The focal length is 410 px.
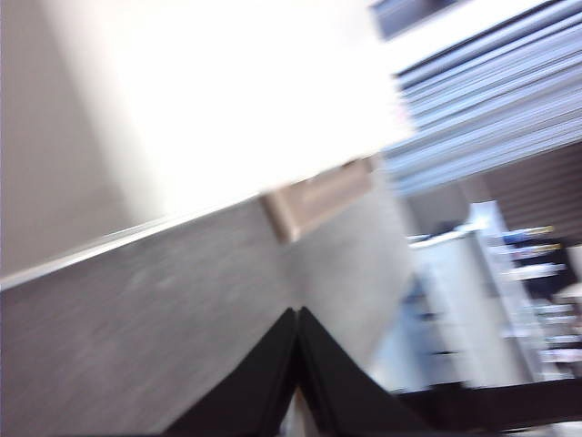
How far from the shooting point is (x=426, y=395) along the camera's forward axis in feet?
1.901

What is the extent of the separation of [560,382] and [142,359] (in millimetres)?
535

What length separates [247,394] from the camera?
85mm

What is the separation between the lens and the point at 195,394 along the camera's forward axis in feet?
1.162

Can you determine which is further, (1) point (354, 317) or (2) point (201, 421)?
(1) point (354, 317)

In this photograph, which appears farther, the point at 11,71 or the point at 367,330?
the point at 367,330

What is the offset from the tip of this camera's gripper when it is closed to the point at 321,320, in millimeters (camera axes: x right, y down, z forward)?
(31, 107, 436)

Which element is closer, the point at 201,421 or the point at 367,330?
the point at 201,421

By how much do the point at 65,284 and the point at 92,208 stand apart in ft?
0.200

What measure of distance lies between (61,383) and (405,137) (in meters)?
0.316

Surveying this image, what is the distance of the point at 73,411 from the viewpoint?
0.270 meters

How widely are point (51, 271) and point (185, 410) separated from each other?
15.4 centimetres

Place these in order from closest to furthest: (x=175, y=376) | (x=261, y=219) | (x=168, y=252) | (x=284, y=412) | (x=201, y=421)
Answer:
(x=201, y=421) < (x=284, y=412) < (x=175, y=376) < (x=168, y=252) < (x=261, y=219)

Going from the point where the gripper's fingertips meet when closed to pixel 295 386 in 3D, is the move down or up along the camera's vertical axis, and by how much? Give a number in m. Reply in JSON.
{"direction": "down", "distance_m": 0.022}

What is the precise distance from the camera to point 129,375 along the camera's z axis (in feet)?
1.015

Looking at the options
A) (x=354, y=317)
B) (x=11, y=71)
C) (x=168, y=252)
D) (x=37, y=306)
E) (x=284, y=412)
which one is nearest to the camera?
(x=284, y=412)

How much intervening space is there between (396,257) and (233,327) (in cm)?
54.8

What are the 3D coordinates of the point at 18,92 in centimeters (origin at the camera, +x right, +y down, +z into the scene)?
(-19.8, -9.0, 29.3)

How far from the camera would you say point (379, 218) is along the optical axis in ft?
2.848

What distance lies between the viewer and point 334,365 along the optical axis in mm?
95

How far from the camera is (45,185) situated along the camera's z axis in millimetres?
291

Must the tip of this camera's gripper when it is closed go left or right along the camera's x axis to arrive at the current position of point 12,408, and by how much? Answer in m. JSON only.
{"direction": "left", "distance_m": 0.169}

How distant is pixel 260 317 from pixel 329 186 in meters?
0.263

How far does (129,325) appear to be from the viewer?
32.1 centimetres

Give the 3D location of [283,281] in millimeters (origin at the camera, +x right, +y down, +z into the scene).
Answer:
(-18, 77, 509)

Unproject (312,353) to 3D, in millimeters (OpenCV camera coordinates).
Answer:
(4, 33, 102)

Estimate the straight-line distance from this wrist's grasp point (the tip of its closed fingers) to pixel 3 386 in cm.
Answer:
22.2
